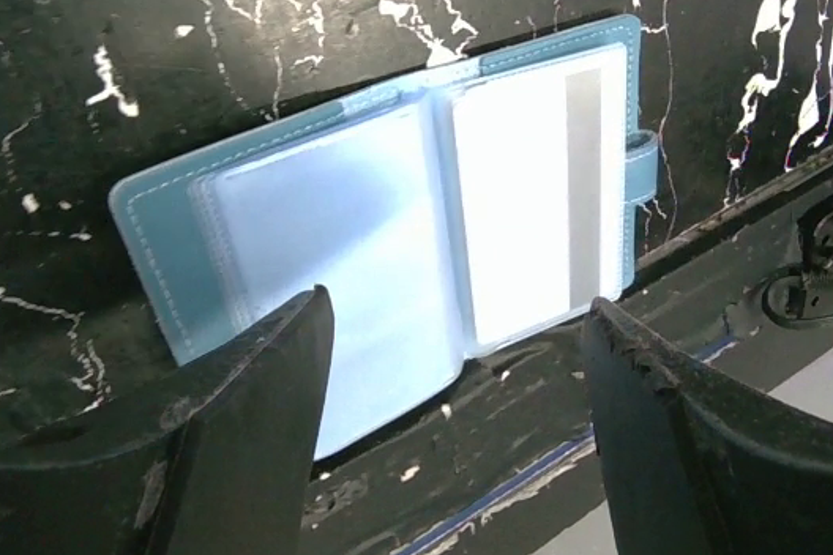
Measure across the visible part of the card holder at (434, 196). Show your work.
Physical span ~ 16.0 cm
Opposite edges: (166, 338), (657, 154)
Span in the image = sqrt((657 - 166)**2 + (338 - 154)**2) = 524 px
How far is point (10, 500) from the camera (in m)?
0.046
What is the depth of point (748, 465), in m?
0.064
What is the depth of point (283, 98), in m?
0.169
